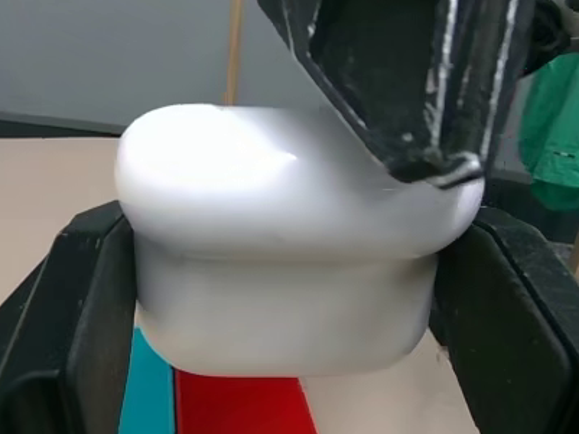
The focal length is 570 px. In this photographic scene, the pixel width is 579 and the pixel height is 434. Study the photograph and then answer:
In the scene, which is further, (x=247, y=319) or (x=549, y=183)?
(x=549, y=183)

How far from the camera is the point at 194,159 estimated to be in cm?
7.5

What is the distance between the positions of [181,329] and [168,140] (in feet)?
0.103

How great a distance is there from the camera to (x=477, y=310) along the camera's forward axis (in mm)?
81

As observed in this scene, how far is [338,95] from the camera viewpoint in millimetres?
67

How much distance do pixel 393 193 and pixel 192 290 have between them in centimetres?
3.3

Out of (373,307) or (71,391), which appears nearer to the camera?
(71,391)

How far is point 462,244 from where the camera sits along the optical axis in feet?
0.283

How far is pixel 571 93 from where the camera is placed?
81.6 cm

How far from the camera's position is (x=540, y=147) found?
910 mm

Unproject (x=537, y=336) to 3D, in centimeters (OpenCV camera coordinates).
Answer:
(2.7, 1.3, 6.7)

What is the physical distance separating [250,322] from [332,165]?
1.15 inches

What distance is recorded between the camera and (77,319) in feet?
0.208

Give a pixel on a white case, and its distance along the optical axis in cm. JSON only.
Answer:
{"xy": [285, 244], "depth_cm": 7.8}

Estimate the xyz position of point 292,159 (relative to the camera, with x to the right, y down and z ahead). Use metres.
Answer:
(0.000, -0.008, 0.075)

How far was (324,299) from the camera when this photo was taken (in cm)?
8.8

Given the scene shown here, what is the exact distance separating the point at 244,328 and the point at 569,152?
84.6 cm
